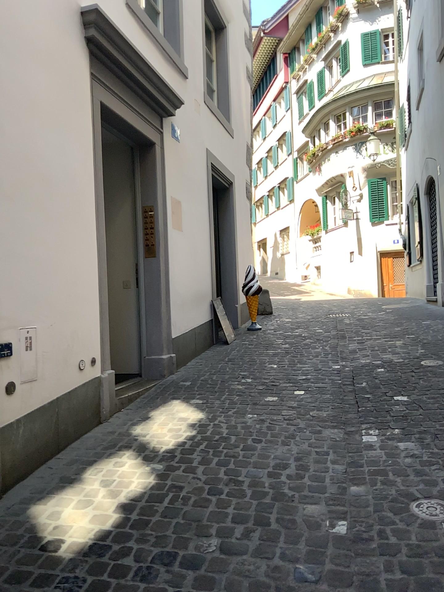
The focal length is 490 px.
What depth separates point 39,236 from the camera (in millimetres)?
2889

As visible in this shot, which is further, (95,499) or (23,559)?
(95,499)

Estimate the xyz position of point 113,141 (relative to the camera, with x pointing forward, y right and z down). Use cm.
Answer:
(461, -102, -143)

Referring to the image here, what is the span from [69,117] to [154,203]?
5.40 feet

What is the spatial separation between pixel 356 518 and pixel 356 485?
0.29 m

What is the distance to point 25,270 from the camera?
9.05ft

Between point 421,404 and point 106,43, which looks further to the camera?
point 106,43

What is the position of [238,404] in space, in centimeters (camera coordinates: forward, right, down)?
(374, 12, 84)

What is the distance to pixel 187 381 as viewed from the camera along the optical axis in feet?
14.8

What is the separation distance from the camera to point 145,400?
13.2 feet

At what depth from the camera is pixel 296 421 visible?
334 centimetres

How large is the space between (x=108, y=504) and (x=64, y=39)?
2868mm

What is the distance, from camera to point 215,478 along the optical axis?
8.41 feet

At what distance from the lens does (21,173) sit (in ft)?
9.02

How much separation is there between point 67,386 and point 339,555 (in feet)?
6.39

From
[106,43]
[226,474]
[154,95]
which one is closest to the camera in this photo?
[226,474]

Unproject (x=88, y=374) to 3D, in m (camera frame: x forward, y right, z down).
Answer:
(3.43, -0.94, 0.56)

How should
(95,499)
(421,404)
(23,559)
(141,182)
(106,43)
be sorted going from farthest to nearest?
(141,182)
(106,43)
(421,404)
(95,499)
(23,559)

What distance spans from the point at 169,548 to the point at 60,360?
1.48 metres

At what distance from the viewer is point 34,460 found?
2775 millimetres

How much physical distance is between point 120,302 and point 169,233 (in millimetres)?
855

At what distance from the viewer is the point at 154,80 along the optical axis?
15.0 ft

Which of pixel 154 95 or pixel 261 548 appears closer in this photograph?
pixel 261 548
